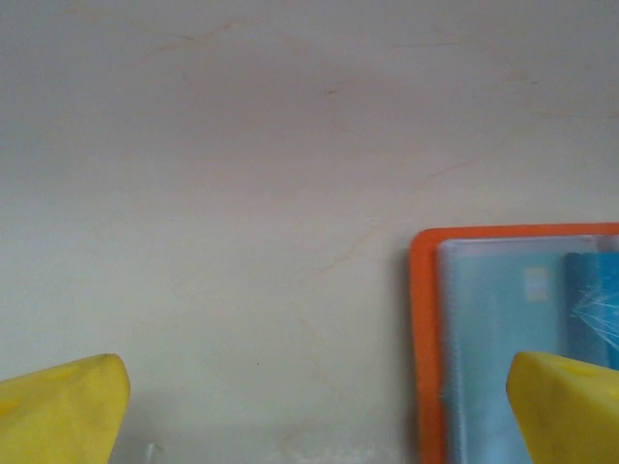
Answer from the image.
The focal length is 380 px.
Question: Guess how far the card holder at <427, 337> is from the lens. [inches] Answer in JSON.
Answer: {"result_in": 4.9}

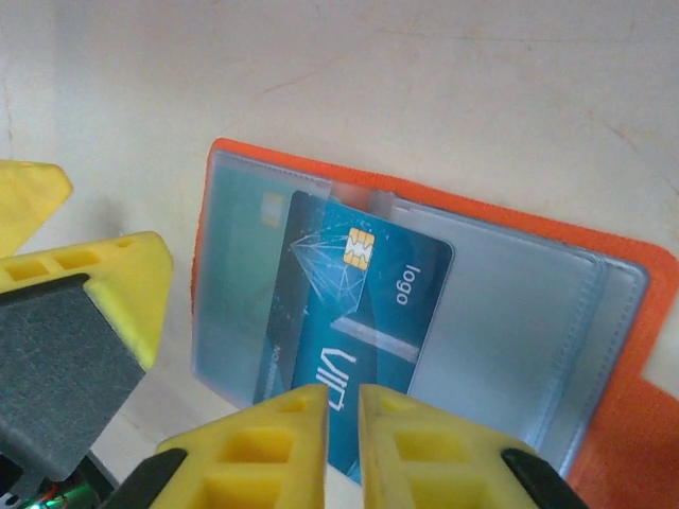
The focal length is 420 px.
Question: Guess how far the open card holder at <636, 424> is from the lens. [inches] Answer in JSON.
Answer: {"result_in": 3.8}

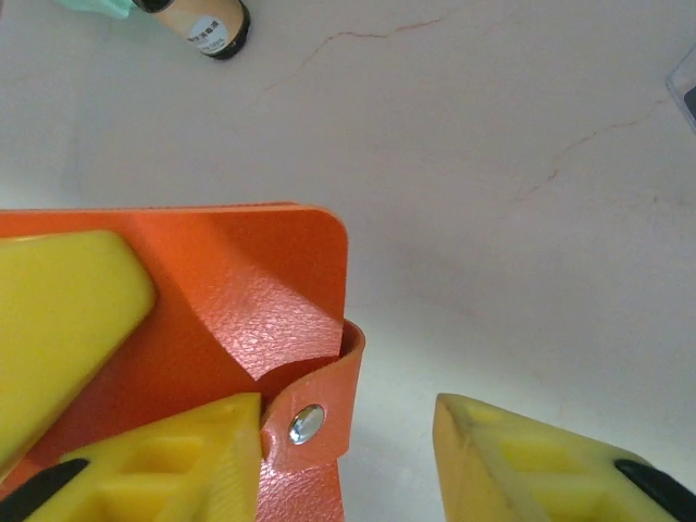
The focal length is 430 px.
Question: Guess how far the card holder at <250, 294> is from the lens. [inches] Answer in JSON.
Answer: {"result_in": 3.0}

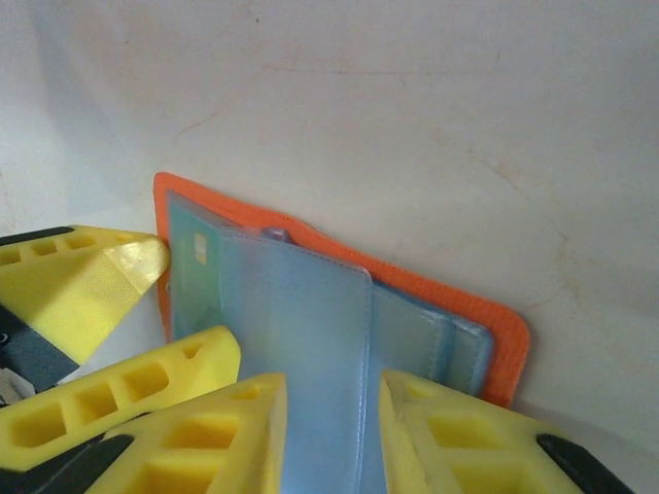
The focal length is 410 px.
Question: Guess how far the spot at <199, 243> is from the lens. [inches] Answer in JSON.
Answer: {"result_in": 5.8}

